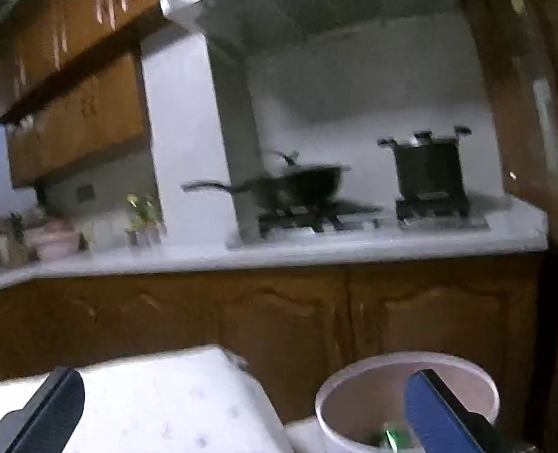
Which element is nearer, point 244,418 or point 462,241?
point 244,418

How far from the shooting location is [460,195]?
0.97m

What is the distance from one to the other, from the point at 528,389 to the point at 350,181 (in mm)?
942

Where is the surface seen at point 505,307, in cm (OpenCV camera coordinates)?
(50.3, 16.6, 73.2)

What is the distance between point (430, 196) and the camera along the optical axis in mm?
1030

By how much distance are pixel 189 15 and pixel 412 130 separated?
2.782ft

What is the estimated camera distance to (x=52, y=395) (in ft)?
0.27

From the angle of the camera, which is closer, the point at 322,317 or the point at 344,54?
the point at 322,317

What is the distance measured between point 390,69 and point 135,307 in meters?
1.22

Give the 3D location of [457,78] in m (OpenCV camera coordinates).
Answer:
(0.635, -0.529, 1.186)

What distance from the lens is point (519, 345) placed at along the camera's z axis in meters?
0.72

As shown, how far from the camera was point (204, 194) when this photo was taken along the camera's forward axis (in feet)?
4.54

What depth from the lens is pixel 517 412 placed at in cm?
73.4

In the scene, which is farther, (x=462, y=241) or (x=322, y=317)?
(x=322, y=317)

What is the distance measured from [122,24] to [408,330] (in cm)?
141.0

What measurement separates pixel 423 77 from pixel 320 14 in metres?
0.42

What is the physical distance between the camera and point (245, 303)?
100.5 centimetres

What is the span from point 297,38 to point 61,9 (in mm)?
1107

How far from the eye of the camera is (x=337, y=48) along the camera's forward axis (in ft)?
4.41

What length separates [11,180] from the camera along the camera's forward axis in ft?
6.35

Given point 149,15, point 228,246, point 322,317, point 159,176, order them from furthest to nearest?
point 159,176 > point 149,15 > point 228,246 > point 322,317

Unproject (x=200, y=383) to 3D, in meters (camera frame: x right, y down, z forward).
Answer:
(-0.111, 0.225, 0.512)

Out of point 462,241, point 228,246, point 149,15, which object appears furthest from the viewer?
point 149,15
